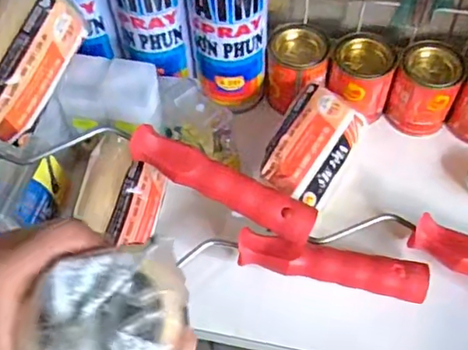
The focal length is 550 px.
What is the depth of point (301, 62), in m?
0.467
